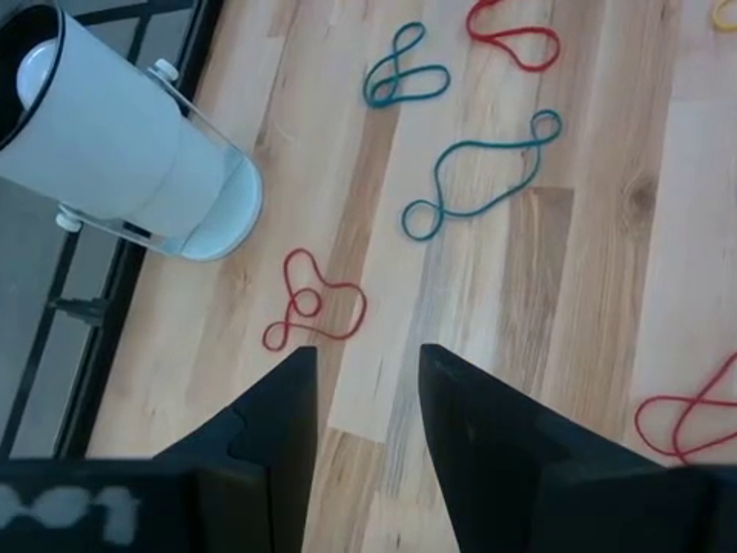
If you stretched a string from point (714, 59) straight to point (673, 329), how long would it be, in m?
The estimated distance from point (673, 329) to point (714, 59) is 0.166 m.

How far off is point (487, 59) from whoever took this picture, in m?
Measured from the camera, point (487, 59) is 0.372 m away.

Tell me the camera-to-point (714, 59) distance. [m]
In this image, the depth of point (714, 59) is roughly 0.314 m.

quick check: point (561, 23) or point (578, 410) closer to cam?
Of point (561, 23) and point (578, 410), the shallower in depth is point (578, 410).

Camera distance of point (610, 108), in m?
Point (610, 108) has a depth from the camera of 0.329 m.

